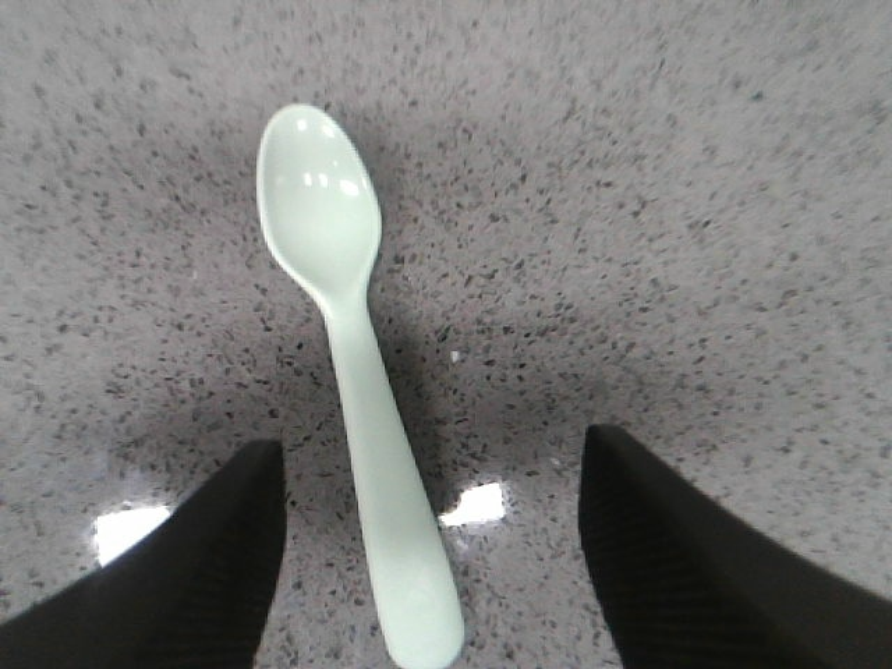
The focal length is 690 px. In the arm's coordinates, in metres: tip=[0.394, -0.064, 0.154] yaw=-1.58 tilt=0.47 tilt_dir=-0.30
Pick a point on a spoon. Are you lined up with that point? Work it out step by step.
Spoon: pixel (317, 202)
Where the gripper would land: (381, 427)
Gap right in the picture ~ -0.020 m
Gap up in the picture ~ 0.067 m
Picture right, in the arm's axes = (cos(yaw), sin(yaw)) = (cos(-1.58), sin(-1.58)) = (-0.009, -1.000)
Picture up, in the arm's axes = (-sin(yaw), cos(yaw)) = (1.000, -0.009)
Move = gap right * picture right + gap up * picture up = -0.020 * (-0.009, -1.000) + 0.067 * (1.000, -0.009) = (0.067, 0.019) m
Target = tip + move = (0.394, -0.064) + (0.067, 0.019) = (0.461, -0.045) m
Distance to move = sqrt(0.067**2 + 0.019**2) = 0.070 m
Lined up (within 0.02 m)? 0.070 >= 0.02, so no
